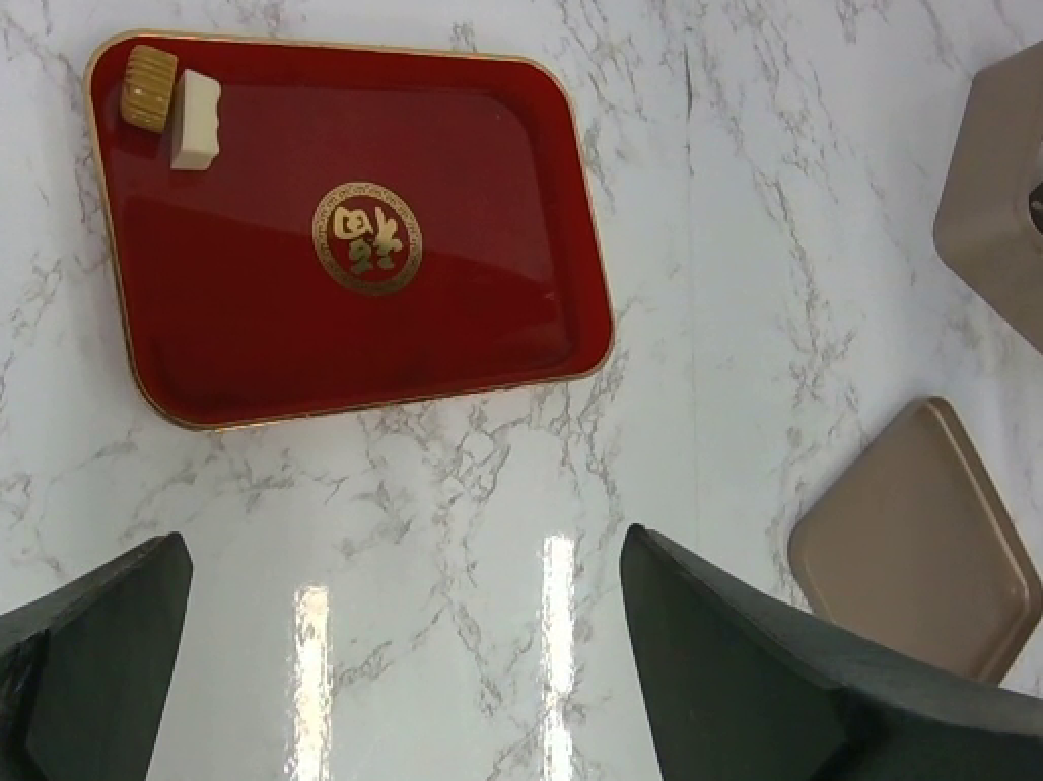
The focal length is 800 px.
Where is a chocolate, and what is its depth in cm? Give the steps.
Position in the image: (195, 120)
Endpoints: (193, 171), (197, 74)
Span in the image = √((197 - 193)² + (171 - 74)²) = 97 px
Real span ≈ 3.9 cm
Depth = focal length · real span / span in the image = 800 · 3.9 / 97 = 32.2 cm
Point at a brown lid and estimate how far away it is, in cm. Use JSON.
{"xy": [922, 542], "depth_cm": 52.2}
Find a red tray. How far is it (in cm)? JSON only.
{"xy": [520, 268], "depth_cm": 41.0}
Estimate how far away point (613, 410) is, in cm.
42.8
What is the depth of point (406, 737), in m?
0.362
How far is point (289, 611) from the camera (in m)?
0.345
